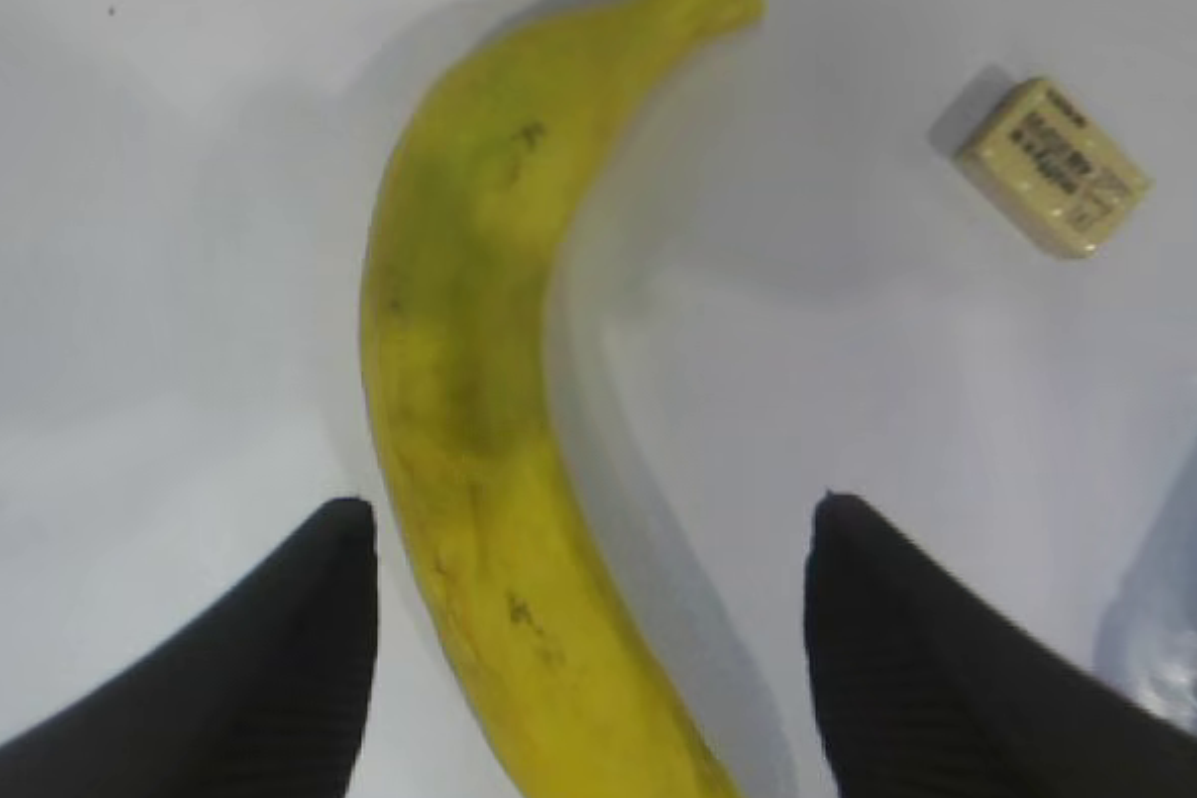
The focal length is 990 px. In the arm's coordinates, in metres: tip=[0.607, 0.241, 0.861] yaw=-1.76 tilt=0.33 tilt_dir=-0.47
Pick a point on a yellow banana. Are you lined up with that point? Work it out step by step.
Yellow banana: at (497, 158)
Where the gripper would land: (563, 478)
Gap right in the image ~ -0.011 m
Gap up in the image ~ 0.054 m
Image right, in the arm's axes = (cos(yaw), sin(yaw)) = (cos(-1.76), sin(-1.76)) = (-0.188, -0.982)
Image up, in the arm's axes = (-sin(yaw), cos(yaw)) = (0.982, -0.188)
Move = gap right * image right + gap up * image up = -0.011 * (-0.188, -0.982) + 0.054 * (0.982, -0.188) = (0.055, 0.001) m
New position = tip + move = (0.607, 0.241) + (0.055, 0.001) = (0.662, 0.242) m
Distance to move = sqrt(0.055**2 + 0.001**2) = 0.055 m
Lined up (within 0.02 m)? 0.055 >= 0.02, so no
